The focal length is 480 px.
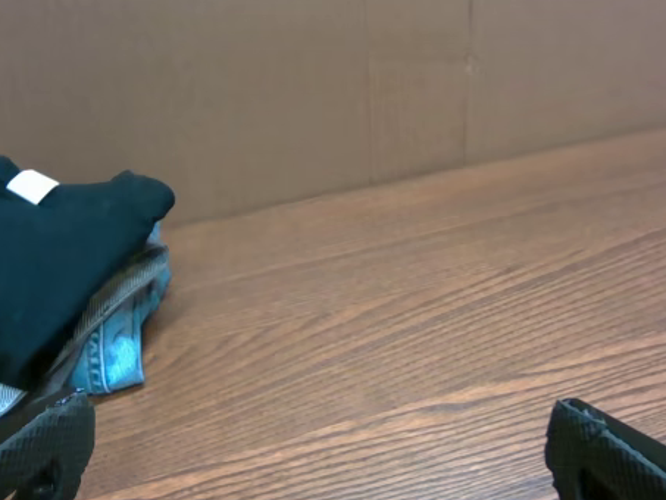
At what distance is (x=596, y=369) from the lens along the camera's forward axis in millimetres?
329

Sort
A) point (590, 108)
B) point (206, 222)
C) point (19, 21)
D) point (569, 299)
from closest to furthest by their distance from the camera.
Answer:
point (569, 299)
point (19, 21)
point (206, 222)
point (590, 108)

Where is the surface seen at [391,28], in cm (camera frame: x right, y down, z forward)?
(7.0, -26.3, 56.6)

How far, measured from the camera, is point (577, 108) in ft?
2.28

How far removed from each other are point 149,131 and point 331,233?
23.9cm

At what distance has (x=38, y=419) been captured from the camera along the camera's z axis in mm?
78

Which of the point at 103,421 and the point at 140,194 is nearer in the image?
the point at 103,421

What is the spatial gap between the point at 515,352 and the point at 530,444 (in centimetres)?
8.1

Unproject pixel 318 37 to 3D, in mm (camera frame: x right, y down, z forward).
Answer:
(-17, -244, 544)

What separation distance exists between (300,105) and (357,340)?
0.32 meters

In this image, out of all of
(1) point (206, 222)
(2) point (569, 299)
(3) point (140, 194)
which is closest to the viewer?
(3) point (140, 194)

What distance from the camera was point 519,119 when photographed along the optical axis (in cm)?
67.9

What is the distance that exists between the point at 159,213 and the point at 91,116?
0.23 metres

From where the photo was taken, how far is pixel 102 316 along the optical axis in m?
0.34

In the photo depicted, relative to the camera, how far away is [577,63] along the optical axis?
66.2 centimetres

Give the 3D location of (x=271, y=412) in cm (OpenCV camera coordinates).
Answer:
(-4.2, 11.0, 32.2)

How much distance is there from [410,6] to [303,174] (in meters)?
0.24

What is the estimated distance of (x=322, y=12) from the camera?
0.53m

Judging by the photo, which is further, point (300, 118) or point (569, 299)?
point (300, 118)

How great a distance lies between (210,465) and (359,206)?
37.6cm

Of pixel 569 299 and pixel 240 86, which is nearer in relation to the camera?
pixel 569 299

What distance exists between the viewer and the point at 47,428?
80mm

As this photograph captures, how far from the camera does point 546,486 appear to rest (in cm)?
26.0
